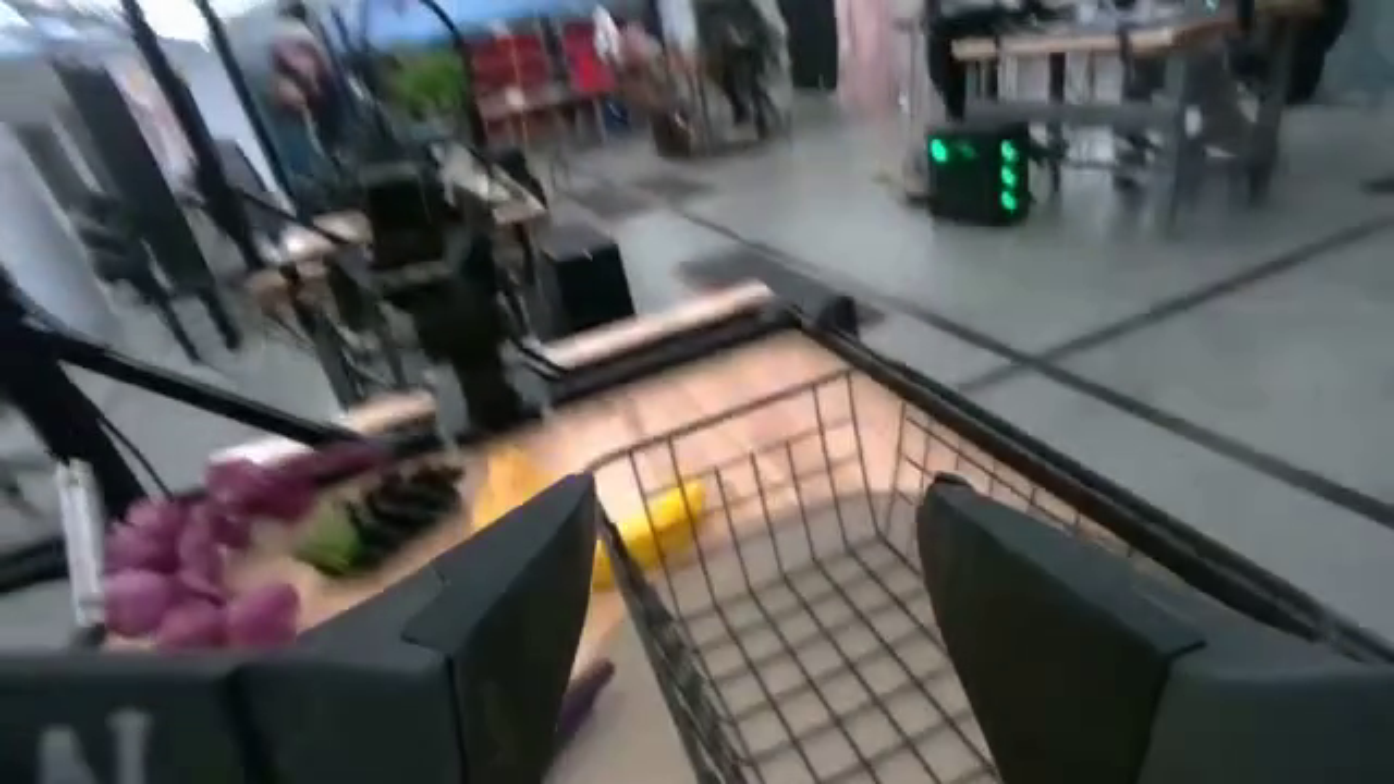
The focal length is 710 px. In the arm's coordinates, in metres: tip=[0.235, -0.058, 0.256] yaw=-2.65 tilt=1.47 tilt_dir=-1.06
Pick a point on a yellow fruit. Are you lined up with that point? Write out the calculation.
Yellow fruit: at (676, 515)
Spot straight below the gripper: below the picture
Gap right in the picture: about -0.077 m
Gap up in the picture: about 0.346 m
Picture right, in the arm's axes = (cos(yaw), sin(yaw)) = (cos(-2.65), sin(-2.65)) = (-0.882, -0.472)
Picture up, in the arm's axes = (-sin(yaw), cos(yaw)) = (0.472, -0.882)
Move = gap right * picture right + gap up * picture up = -0.077 * (-0.882, -0.472) + 0.346 * (0.472, -0.882) = (0.231, -0.269) m
Target = tip + move = (0.235, -0.058) + (0.231, -0.269) = (0.466, -0.327) m
Length of the move = sqrt(0.231^2 + (-0.269)^2) = 0.355 m
Lined up (within 0.02 m)? 0.355 >= 0.02, so no
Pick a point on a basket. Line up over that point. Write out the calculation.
Basket: at (780, 610)
Spot straight below the gripper: below the picture
Gap right in the picture: about -0.011 m
Gap up in the picture: about 0.259 m
Picture right, in the arm's axes = (cos(yaw), sin(yaw)) = (cos(-2.65), sin(-2.65)) = (-0.882, -0.472)
Picture up, in the arm's axes = (-sin(yaw), cos(yaw)) = (0.472, -0.882)
Move = gap right * picture right + gap up * picture up = -0.011 * (-0.882, -0.472) + 0.259 * (0.472, -0.882) = (0.132, -0.223) m
Target = tip + move = (0.235, -0.058) + (0.132, -0.223) = (0.367, -0.281) m
Length of the move = sqrt(0.132^2 + (-0.223)^2) = 0.259 m
Lined up to begin with (within 0.02 m)? 0.259 >= 0.02, so no
